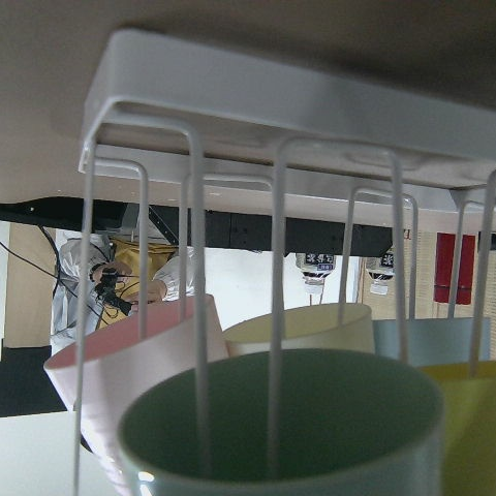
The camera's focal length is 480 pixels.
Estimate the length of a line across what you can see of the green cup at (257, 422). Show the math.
Real size ≈ 7.4 cm
Edges: (121, 422), (441, 422)
Size in the image = 441 - 121 = 320 px
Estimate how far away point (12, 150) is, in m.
0.250
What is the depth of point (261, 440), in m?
0.145
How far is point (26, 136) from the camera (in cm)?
21.2
